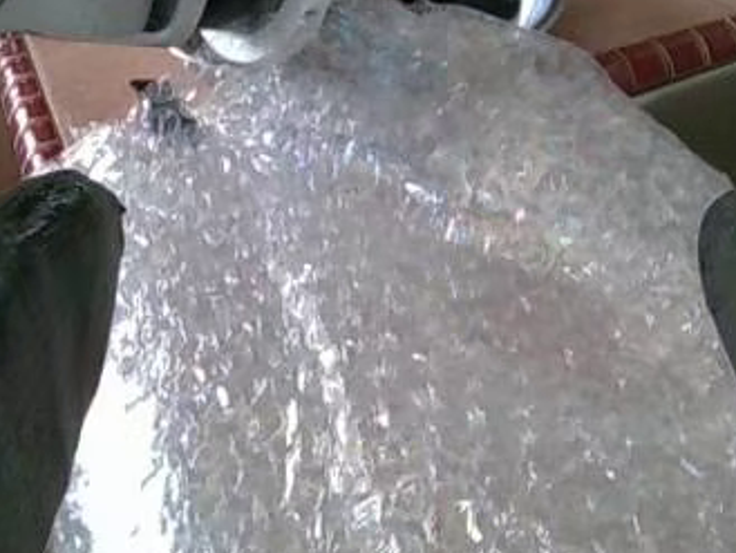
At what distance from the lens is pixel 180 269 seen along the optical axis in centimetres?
24.1

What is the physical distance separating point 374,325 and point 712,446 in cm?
7.8

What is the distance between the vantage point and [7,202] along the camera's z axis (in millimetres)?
85

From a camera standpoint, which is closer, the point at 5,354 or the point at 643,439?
the point at 5,354

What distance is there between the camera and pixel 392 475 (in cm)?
18.6

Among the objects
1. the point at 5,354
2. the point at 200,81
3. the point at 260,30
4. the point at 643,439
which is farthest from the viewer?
the point at 200,81

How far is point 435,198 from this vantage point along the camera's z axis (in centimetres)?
24.1

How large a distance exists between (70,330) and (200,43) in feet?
0.683

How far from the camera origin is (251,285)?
0.233 m

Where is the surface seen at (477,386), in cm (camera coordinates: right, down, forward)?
(2.4, 2.3, 19.9)

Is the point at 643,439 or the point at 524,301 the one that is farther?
the point at 524,301

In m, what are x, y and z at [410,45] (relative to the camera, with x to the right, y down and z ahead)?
(0.013, -0.070, 0.267)

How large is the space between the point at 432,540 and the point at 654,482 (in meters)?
0.043

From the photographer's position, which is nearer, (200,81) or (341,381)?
(341,381)

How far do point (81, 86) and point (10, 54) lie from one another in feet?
0.173

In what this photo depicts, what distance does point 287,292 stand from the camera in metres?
0.229

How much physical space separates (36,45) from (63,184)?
0.321m

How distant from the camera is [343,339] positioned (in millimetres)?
215

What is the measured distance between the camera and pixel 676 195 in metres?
0.219

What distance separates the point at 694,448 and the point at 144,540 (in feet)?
0.372

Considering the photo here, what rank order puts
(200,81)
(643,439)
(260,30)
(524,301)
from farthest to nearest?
(200,81), (260,30), (524,301), (643,439)

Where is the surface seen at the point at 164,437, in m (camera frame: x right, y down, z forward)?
(-0.046, 0.036, 0.207)

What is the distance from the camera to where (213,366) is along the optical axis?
0.217 meters
